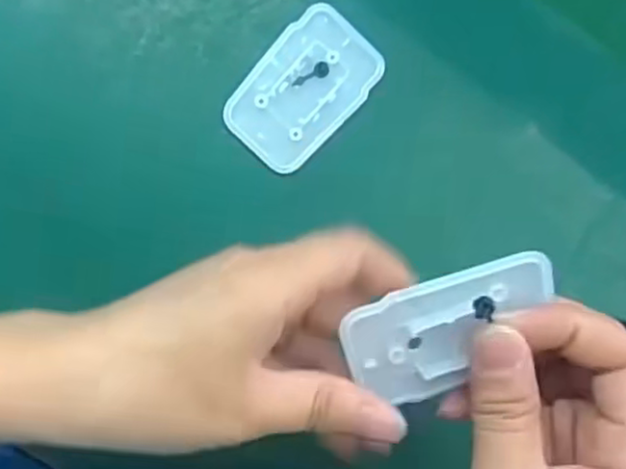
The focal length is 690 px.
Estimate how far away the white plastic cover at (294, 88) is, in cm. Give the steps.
Edges: (358, 30), (247, 149)
True span ≈ 7.2 cm
Span in pixels = √((358 - 247)² + (149 - 30)²) = 163 px
Distance from the camera = focal length × true span / span in pixels = 690 × 7.2 / 163 = 30.5 cm
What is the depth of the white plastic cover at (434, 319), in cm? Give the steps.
Edges: (347, 366), (556, 297)
True span ≈ 7.1 cm
Span in pixels = √((556 - 347)² + (366 - 297)²) = 220 px
Distance from the camera = focal length × true span / span in pixels = 690 × 7.1 / 220 = 22.3 cm
